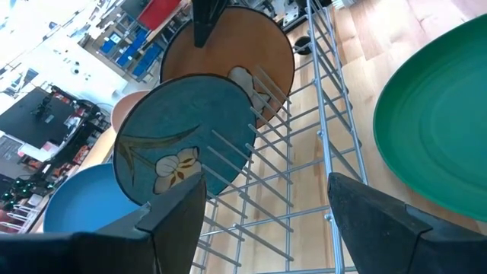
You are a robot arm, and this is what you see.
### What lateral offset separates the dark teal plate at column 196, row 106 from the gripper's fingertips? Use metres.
It's 0.074 metres left.

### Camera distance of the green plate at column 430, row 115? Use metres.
It's 0.289 metres away.

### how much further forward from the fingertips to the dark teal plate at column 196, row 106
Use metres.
0.214 metres or so.

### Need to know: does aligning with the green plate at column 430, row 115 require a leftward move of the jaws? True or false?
False

